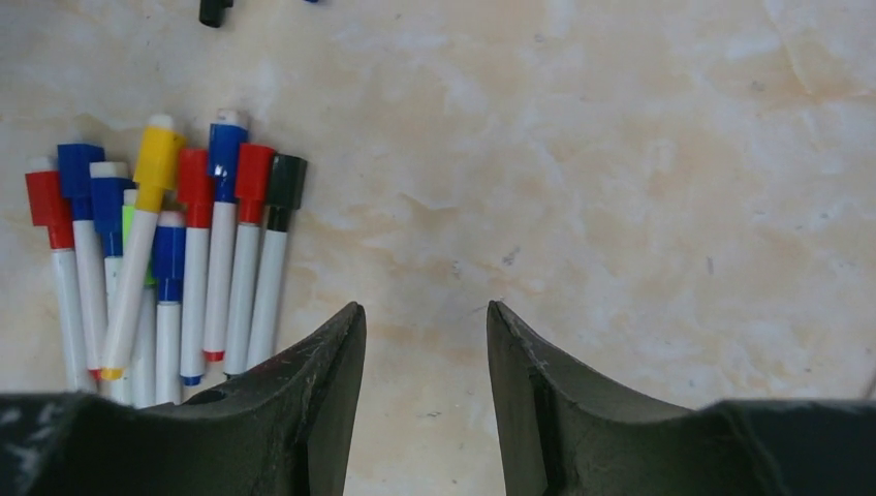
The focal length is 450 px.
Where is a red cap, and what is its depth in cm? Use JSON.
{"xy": [253, 162], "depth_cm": 18.9}
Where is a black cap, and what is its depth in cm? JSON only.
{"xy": [287, 171], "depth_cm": 19.0}
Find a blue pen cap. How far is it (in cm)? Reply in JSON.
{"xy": [229, 133], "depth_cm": 18.7}
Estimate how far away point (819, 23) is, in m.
0.196
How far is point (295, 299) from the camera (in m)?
0.203
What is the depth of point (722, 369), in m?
0.203
